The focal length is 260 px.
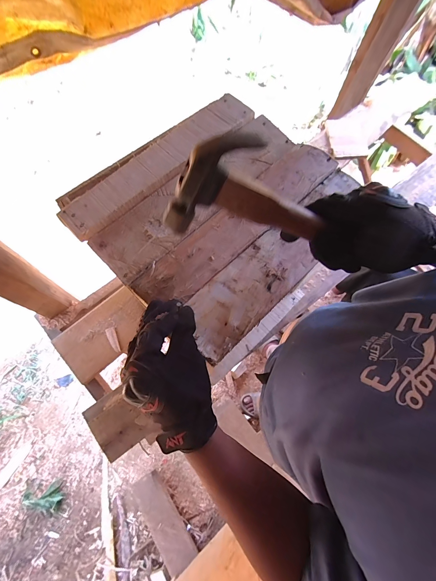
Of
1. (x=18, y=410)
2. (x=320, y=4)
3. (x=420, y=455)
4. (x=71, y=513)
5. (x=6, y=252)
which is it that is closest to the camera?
(x=420, y=455)

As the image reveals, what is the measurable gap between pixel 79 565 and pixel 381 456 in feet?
5.072

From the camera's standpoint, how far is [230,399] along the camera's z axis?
1.285m

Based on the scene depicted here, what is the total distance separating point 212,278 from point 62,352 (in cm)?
62.6

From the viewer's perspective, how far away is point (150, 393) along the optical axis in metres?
0.266

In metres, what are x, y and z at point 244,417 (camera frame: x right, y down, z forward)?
(0.128, 0.617, 1.258)

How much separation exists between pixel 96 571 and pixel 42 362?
1.139 metres

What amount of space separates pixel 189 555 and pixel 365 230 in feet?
4.648

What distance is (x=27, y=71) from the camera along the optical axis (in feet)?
2.450

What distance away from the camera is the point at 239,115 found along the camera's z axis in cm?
48.7

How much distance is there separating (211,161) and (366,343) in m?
0.249

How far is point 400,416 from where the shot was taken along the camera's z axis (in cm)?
20.6

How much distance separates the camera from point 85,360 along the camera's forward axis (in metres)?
0.752

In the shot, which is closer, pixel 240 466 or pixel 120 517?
pixel 240 466

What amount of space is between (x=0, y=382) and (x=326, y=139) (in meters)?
2.240

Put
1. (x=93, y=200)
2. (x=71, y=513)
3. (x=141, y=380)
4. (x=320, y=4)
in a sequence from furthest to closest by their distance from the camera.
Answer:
1. (x=71, y=513)
2. (x=320, y=4)
3. (x=93, y=200)
4. (x=141, y=380)

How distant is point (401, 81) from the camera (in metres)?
1.369

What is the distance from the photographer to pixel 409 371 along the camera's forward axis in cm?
22.7

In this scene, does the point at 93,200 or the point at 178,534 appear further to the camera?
the point at 178,534

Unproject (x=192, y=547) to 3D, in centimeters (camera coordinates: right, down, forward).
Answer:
(-10.5, 105.8, 106.8)

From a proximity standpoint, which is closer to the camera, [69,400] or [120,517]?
[120,517]

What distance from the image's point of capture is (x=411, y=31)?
1.646 metres

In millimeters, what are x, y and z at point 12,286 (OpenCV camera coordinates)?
(-478, -10, 602)
